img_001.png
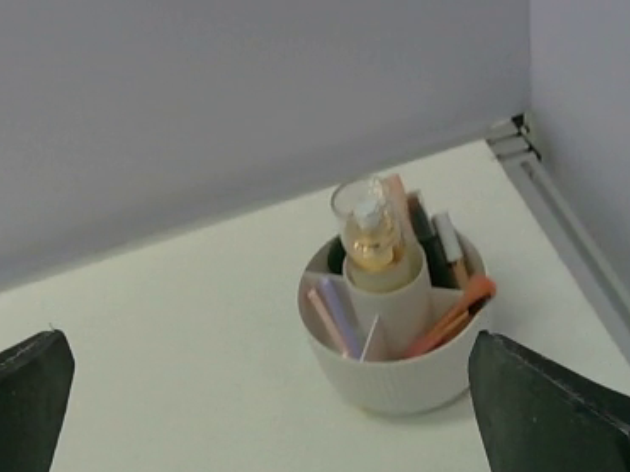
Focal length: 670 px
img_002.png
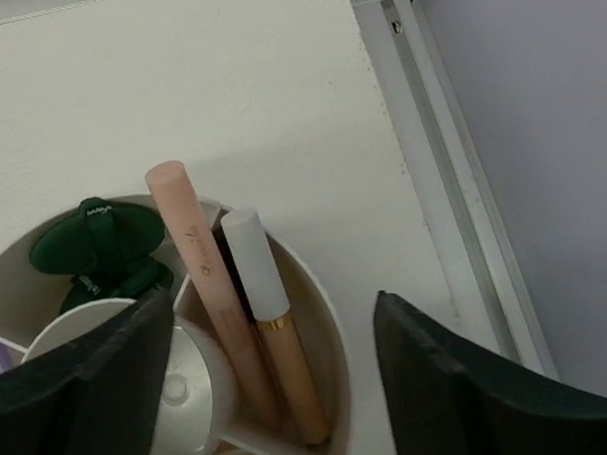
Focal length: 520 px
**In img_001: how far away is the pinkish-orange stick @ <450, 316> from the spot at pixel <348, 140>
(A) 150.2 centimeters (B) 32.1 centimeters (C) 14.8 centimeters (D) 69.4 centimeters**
B

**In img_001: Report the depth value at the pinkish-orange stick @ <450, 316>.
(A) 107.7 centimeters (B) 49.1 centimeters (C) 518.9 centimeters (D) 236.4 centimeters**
B

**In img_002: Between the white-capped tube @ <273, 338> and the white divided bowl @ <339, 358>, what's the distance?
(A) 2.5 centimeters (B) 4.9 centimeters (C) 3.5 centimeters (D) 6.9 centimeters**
A

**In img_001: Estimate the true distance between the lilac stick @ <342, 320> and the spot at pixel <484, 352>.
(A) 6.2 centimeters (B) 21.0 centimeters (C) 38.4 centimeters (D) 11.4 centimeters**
C

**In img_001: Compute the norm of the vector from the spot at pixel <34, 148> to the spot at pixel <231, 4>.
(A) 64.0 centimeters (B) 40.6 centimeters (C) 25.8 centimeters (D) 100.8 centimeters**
C

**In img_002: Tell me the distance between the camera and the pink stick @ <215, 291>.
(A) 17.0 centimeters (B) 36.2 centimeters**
A

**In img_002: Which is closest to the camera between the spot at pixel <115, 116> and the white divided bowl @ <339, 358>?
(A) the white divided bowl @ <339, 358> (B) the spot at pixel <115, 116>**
A

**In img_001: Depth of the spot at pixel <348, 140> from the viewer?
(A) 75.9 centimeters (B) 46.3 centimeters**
A

